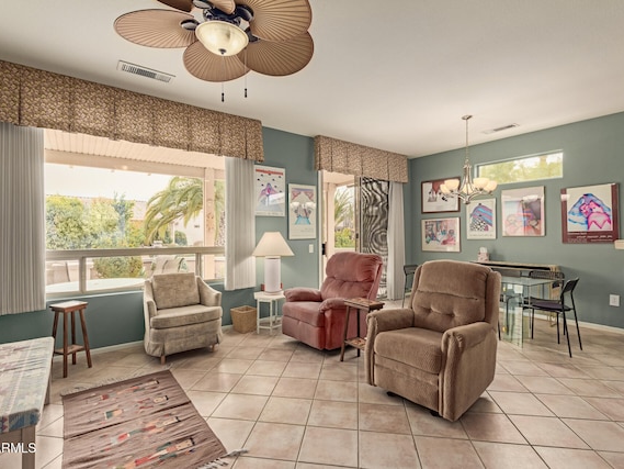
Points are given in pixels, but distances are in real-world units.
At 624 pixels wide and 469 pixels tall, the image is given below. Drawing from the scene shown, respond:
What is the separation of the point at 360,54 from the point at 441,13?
0.72m

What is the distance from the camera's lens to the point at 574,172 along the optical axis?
471 centimetres

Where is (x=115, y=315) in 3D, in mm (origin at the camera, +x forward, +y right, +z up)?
(3708, -2167, -895)

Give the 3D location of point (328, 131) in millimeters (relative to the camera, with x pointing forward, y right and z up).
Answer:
(5041, 243, 1538)

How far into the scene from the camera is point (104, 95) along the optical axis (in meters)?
3.43

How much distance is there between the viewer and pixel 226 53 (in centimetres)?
175

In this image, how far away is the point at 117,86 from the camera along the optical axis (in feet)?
11.5

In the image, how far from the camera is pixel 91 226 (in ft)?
12.6

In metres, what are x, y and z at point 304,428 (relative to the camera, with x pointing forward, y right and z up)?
(2.19, -0.05, -1.26)

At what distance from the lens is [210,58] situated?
6.85 feet

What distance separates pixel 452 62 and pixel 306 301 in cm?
287

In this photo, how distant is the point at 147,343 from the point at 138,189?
6.55 ft

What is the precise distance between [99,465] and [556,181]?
593 cm

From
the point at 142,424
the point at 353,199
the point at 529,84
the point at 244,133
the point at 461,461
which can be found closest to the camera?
the point at 461,461

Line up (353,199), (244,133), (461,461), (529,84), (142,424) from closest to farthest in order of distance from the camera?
(461,461) < (142,424) < (529,84) < (244,133) < (353,199)

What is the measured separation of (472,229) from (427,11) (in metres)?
4.26

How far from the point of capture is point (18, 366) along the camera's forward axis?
2.05 meters

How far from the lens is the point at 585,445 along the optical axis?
2.03 m

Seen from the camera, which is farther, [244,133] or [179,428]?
[244,133]

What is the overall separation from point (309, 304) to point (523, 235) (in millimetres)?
3634

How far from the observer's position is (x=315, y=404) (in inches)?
98.8

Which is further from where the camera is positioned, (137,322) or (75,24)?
(137,322)
